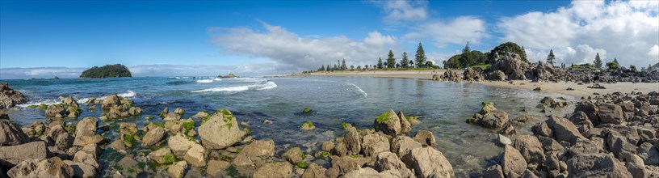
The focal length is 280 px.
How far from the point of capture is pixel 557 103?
2259 cm

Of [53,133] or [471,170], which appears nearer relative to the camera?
[471,170]

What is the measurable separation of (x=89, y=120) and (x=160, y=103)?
15993 millimetres

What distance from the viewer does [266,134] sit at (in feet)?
51.7

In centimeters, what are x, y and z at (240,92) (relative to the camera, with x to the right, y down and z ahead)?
(-1328, 54, 4234)

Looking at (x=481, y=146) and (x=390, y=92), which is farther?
(x=390, y=92)

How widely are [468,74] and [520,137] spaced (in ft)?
219

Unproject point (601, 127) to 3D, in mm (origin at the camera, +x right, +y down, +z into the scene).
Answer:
(12966, 1830, 13578)

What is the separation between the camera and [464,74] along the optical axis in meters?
72.6

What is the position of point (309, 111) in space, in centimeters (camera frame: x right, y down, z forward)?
(-160, 180, 2303)

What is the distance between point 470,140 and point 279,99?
23210 mm

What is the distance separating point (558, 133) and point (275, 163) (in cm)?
1215

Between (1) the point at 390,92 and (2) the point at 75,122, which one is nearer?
(2) the point at 75,122

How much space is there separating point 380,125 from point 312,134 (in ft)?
12.1

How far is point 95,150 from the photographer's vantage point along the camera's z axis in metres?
11.2

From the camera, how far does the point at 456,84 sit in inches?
2234

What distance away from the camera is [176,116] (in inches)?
795

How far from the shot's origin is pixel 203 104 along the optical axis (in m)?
29.0

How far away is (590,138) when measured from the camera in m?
11.1

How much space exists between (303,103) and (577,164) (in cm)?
2313

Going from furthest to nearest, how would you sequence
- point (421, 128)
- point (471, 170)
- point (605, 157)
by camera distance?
point (421, 128) > point (471, 170) > point (605, 157)

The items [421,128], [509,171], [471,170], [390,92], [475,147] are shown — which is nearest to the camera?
[509,171]

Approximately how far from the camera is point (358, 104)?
27031mm
